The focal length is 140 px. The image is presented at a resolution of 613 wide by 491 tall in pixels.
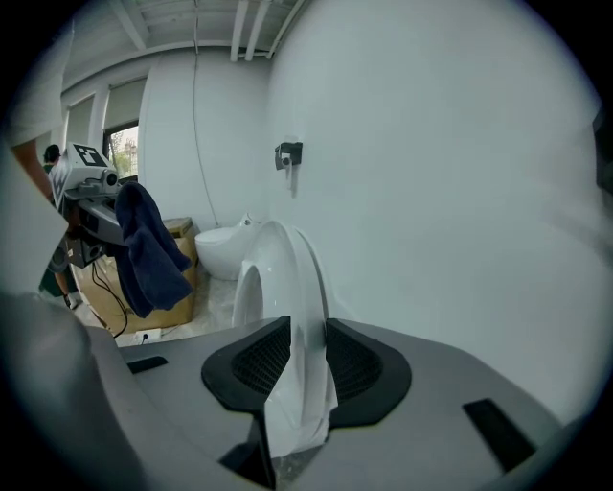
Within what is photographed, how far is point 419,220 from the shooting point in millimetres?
254

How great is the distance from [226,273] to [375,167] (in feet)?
4.37

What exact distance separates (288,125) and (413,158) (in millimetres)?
871

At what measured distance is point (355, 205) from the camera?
41.1 centimetres

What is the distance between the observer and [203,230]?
1.48 m

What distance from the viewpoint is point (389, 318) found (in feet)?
1.12

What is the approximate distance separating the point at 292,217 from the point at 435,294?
2.613ft

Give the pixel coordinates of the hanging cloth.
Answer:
[147, 254]

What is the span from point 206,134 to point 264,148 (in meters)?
0.68

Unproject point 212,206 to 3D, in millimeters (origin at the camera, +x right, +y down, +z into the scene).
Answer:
(-1105, -476, 1436)

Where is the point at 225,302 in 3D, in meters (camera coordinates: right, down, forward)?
(-0.663, 0.428, 1.016)

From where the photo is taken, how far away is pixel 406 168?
254 millimetres

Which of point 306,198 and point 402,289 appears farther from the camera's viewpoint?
point 306,198

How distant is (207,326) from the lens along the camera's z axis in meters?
0.80

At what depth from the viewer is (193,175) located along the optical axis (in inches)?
48.42

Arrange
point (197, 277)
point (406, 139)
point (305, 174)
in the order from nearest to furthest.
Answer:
point (406, 139), point (305, 174), point (197, 277)

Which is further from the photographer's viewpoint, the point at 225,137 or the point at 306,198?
the point at 225,137

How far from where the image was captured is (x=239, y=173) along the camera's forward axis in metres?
1.43
